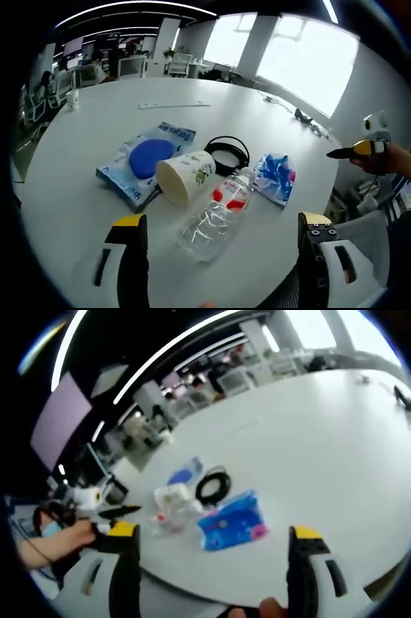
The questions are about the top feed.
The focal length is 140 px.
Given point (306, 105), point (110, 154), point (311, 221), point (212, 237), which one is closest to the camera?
point (311, 221)

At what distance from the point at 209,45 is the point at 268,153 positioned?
179.90 inches

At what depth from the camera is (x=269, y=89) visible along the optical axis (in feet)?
7.42

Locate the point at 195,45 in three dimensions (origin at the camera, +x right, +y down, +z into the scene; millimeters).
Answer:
(-860, -4094, 3647)

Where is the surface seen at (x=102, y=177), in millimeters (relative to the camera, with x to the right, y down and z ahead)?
(-188, 30, 160)

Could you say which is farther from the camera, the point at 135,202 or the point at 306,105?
the point at 306,105

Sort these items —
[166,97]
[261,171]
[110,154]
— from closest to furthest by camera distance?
[110,154] → [261,171] → [166,97]

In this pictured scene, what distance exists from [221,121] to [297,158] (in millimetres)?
304

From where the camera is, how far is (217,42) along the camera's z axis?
2.97 m

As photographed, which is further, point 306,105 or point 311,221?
point 306,105

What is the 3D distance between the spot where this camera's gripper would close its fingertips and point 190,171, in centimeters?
7.4

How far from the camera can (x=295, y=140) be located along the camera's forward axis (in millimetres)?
559

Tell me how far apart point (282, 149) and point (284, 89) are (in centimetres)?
223.3

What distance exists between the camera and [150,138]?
10.79 inches

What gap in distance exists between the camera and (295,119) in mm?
904

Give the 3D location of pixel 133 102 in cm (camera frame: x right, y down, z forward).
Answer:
(-32.8, -21.2, 41.7)

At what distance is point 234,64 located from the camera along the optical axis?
282.9cm

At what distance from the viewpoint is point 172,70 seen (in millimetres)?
2524

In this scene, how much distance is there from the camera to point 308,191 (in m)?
0.31

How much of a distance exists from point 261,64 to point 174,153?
9.806 feet

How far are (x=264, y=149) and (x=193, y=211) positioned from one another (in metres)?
0.29

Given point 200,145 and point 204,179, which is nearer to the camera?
point 204,179

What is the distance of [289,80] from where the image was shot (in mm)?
1951

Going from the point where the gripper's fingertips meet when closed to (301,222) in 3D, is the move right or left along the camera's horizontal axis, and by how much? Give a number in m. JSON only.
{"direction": "right", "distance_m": 0.073}

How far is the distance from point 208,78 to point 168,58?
1346mm

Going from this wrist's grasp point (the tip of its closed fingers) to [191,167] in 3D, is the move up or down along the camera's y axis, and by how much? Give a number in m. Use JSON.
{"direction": "up", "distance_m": 0.037}

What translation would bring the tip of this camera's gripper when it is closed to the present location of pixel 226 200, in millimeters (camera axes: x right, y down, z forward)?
(13, 3, 43)
